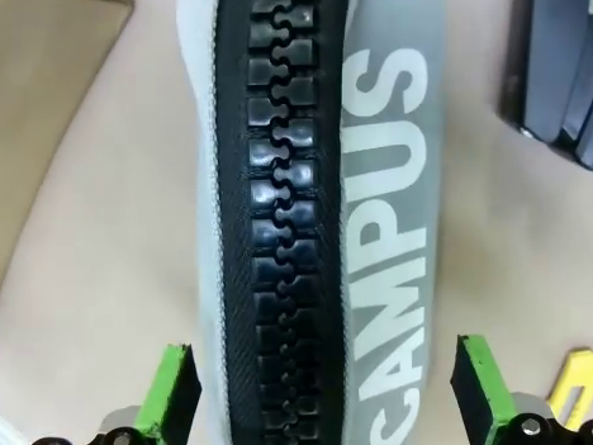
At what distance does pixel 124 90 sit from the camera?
18.2 centimetres

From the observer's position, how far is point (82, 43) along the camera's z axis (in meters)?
0.15

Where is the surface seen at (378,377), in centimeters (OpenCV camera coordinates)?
(3.0, 5.6, 16.1)

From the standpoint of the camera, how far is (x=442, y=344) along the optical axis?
0.20m

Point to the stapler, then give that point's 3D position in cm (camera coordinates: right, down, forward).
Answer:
[589,36], at (9.6, -6.2, 12.1)

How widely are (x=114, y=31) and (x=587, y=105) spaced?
180 mm

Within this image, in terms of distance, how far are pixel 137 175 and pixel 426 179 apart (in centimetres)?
12.0

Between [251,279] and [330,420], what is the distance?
0.04 meters

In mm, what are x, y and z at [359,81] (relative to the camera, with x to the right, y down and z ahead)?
(18, -40, 126)

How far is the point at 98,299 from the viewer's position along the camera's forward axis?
0.711ft

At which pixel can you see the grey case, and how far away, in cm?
[399,175], 14.4 cm

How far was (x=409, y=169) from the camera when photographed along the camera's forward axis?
146 mm

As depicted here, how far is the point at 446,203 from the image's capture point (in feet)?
0.58

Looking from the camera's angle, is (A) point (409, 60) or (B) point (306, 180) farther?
(A) point (409, 60)

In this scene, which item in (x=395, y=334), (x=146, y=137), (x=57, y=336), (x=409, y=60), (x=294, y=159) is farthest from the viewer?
(x=57, y=336)

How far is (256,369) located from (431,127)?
97 mm

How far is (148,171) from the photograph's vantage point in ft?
0.63

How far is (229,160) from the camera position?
9.5 centimetres

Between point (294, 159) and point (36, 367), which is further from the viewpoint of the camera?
point (36, 367)
